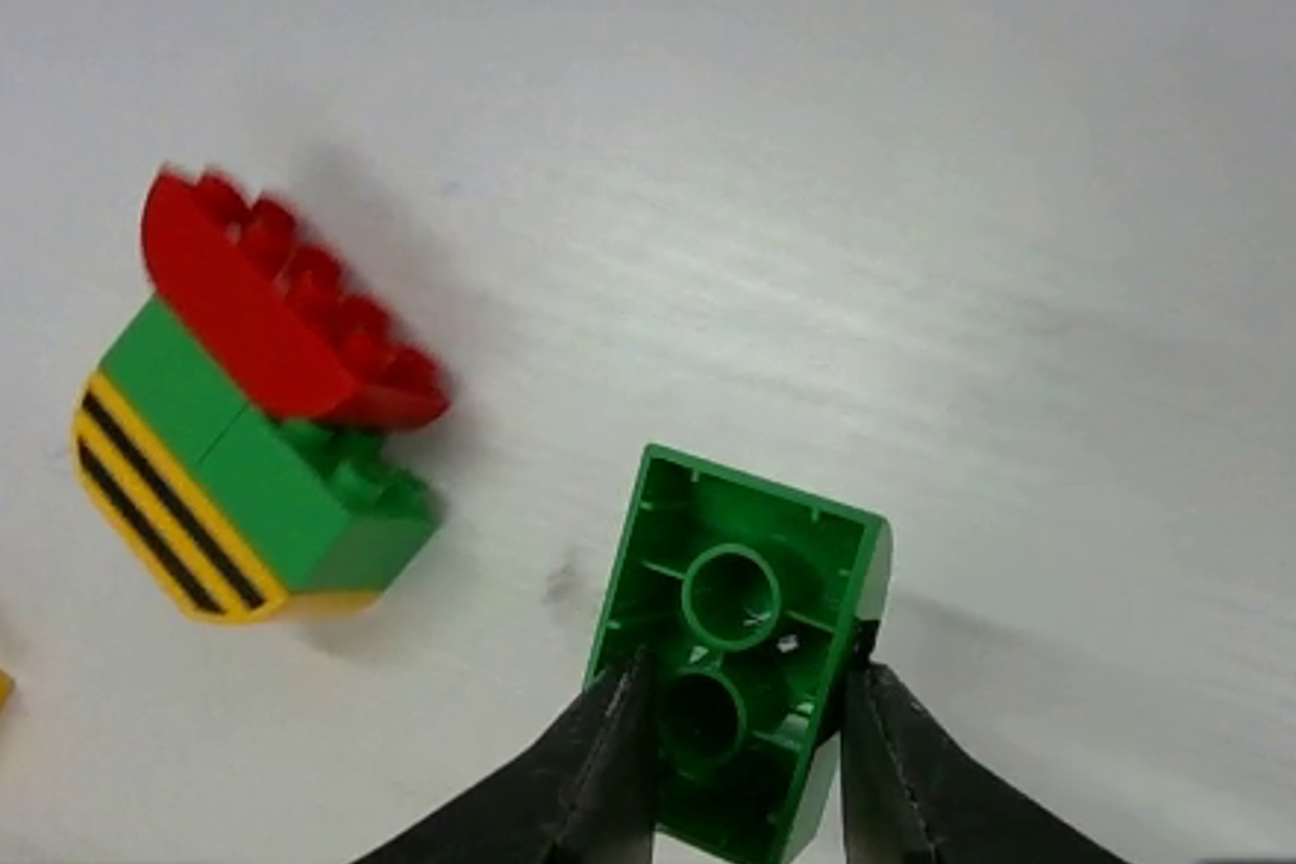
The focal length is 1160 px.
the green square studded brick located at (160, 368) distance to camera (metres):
0.22
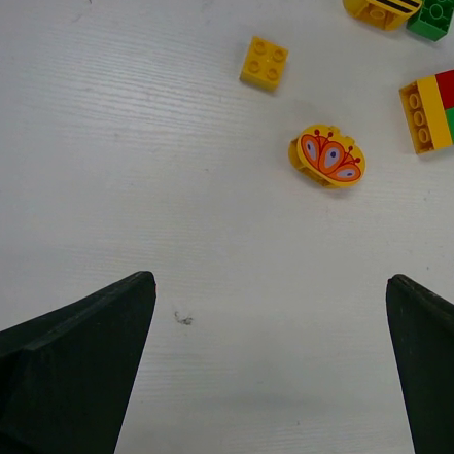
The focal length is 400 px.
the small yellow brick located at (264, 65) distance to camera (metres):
0.32
